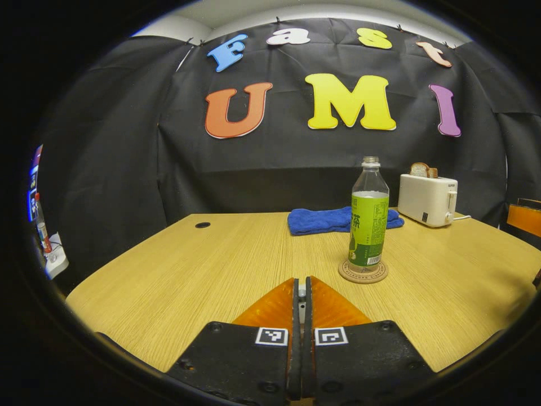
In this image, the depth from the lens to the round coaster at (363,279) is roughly 219 millimetres.
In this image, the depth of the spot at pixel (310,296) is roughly 110 millimetres.
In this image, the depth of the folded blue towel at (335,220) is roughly 461 millimetres.
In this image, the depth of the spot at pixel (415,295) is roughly 151 millimetres.
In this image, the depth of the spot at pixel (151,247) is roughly 386 millimetres.
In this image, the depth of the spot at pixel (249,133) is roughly 666 millimetres.
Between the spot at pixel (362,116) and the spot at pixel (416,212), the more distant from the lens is the spot at pixel (362,116).
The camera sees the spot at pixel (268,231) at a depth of 485 millimetres.
